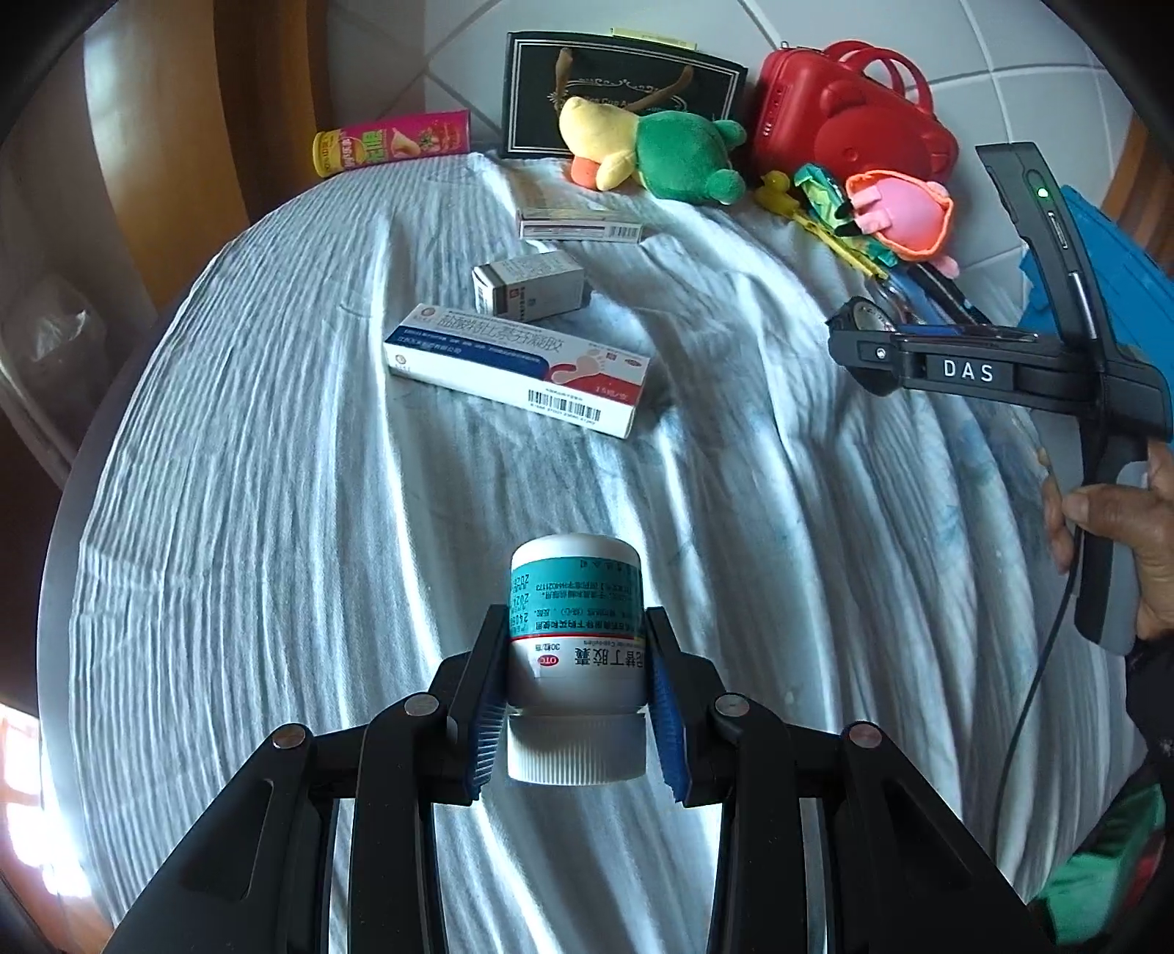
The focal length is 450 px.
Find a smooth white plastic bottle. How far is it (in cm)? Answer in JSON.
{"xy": [577, 687], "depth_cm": 9.3}
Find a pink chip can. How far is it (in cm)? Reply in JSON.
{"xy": [422, 133], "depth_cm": 38.7}
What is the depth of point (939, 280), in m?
0.35
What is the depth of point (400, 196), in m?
0.35
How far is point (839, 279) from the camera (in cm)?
34.4
